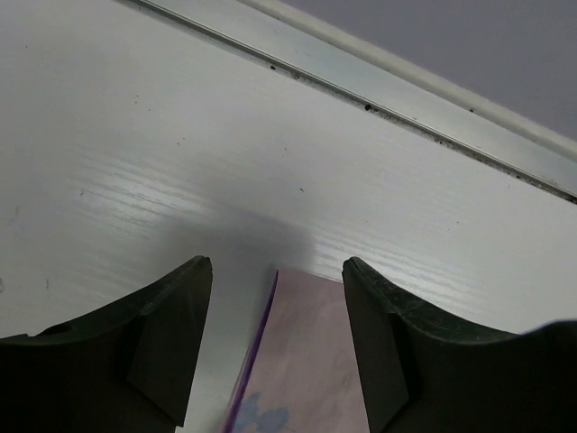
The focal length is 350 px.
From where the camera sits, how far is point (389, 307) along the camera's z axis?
88 millimetres

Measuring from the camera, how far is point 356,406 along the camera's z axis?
0.603ft

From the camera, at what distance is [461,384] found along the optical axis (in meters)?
0.053

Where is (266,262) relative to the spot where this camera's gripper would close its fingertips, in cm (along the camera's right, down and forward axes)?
(-0.6, 0.3, 2.3)

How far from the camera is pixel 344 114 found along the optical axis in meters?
0.178

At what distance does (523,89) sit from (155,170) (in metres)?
0.188

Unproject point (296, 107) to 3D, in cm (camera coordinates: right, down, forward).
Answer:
(0.3, -5.6, 17.3)

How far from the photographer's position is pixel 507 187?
196 millimetres

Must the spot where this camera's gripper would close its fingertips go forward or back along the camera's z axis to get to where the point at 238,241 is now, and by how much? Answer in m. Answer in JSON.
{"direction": "forward", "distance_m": 0.020}

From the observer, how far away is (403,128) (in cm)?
18.5

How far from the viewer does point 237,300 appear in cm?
17.1

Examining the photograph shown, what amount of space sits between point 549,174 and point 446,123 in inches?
2.87

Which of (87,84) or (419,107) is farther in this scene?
(419,107)

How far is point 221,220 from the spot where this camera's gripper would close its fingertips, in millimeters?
37

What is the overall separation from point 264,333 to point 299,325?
0.70 inches

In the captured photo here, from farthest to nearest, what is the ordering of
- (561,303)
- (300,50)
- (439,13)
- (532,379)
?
(561,303) → (300,50) → (439,13) → (532,379)

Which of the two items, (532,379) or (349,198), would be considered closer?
(532,379)

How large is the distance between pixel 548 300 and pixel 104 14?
275 mm

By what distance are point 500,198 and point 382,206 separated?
2.79 inches

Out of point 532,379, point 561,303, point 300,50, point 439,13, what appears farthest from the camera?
point 561,303

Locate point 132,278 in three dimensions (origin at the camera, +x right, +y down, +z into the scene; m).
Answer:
(-0.073, 0.026, 0.163)

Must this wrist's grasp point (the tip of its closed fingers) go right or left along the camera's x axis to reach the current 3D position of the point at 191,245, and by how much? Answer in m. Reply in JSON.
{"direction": "left", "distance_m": 0.041}

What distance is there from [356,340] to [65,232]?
0.441ft

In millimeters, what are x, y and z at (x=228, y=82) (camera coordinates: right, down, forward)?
(-30, -66, 167)

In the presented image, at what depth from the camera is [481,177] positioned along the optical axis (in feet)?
0.633

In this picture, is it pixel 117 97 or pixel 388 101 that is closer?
pixel 117 97

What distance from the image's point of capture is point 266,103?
0.559 feet
